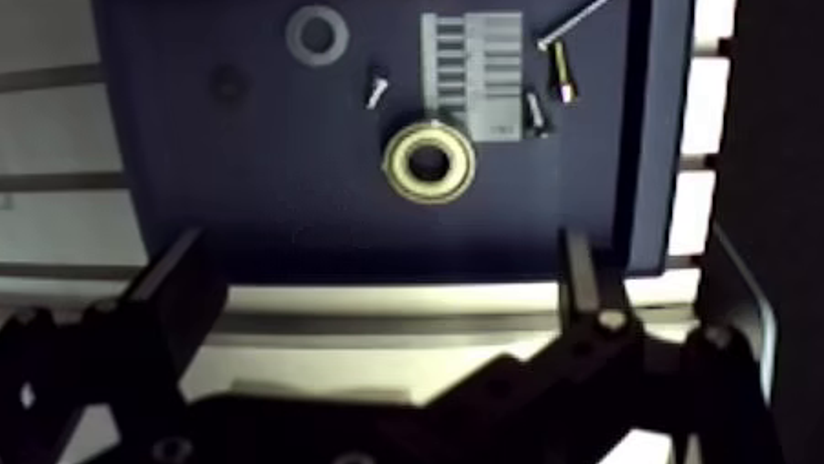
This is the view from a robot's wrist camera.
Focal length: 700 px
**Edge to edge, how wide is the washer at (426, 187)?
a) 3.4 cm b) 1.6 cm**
a) 3.4 cm

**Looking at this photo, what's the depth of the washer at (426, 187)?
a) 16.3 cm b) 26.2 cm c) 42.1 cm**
b) 26.2 cm

